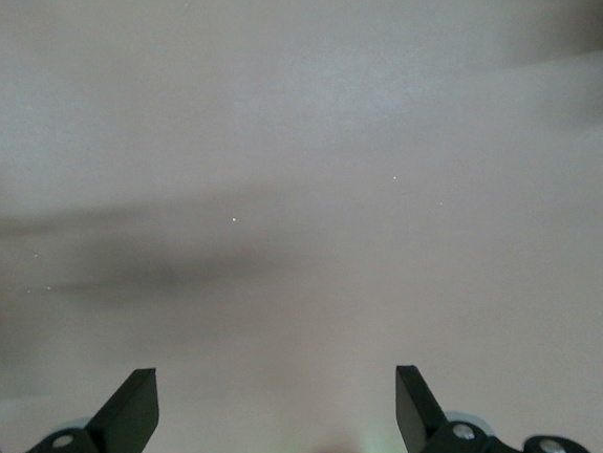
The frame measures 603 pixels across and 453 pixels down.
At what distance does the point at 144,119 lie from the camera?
1.888 feet

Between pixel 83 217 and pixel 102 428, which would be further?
pixel 83 217

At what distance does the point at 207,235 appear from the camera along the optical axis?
2.019ft

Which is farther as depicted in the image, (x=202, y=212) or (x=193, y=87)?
(x=202, y=212)

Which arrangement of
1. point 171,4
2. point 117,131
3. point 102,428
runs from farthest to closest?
point 117,131
point 171,4
point 102,428

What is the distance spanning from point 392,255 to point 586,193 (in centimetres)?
30.3

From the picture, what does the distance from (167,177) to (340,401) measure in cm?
45.9

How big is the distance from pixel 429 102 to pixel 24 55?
56.5 cm

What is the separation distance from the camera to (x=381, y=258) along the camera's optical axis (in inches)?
24.57

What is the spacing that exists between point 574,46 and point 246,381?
0.699 metres

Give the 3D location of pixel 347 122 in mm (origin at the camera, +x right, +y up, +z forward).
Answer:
(65, 149, 577)

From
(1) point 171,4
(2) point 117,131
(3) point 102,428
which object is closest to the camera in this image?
(3) point 102,428

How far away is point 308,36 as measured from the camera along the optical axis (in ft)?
1.807

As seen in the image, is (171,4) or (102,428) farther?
(171,4)

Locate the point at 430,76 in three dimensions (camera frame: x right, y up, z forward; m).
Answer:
(0.180, 0.210, 0.563)

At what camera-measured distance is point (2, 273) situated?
2.064 feet

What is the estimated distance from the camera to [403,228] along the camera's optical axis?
24.13 inches

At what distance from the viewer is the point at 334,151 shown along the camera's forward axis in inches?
23.11

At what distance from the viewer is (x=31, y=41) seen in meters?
0.551

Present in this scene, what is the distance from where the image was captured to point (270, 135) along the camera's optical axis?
58.2 cm

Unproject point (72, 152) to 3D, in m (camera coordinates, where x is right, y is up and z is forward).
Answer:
(-0.332, 0.107, 0.586)

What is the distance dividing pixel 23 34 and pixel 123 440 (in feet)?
2.060

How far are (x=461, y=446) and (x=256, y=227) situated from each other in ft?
1.731
